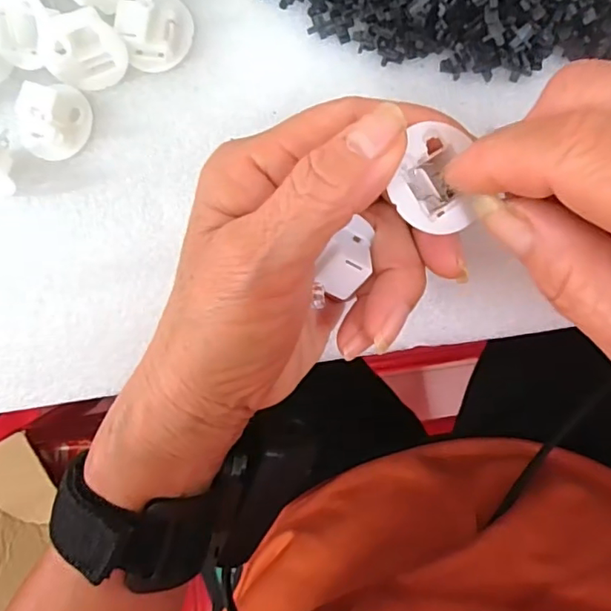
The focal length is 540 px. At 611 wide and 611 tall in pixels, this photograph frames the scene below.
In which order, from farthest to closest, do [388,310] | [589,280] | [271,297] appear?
[388,310]
[271,297]
[589,280]

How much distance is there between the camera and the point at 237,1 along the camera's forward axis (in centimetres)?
21.8

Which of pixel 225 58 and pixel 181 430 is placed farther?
pixel 225 58

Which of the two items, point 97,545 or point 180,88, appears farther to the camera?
point 180,88

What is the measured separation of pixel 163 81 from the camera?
226 millimetres

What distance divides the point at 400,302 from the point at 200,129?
115 millimetres

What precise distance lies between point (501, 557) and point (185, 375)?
20.6 centimetres

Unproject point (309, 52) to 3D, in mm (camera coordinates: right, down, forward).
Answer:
(2, -104, 215)

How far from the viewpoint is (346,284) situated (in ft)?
0.574

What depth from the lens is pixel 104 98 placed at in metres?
0.230

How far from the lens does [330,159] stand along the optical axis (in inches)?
5.72

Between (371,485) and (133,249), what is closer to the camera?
(133,249)

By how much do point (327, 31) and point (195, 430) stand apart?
16.1cm

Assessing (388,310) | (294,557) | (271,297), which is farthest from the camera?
(294,557)

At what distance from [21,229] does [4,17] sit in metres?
0.088

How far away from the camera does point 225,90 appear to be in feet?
0.723

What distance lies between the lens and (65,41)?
0.700ft

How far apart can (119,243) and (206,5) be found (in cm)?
10.7

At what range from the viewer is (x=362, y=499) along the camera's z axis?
0.340 meters

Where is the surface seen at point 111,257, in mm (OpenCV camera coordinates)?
(-82, -21, 231)

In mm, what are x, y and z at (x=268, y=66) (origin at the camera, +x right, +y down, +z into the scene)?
(-15, -100, 218)

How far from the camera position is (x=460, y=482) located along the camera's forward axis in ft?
1.062
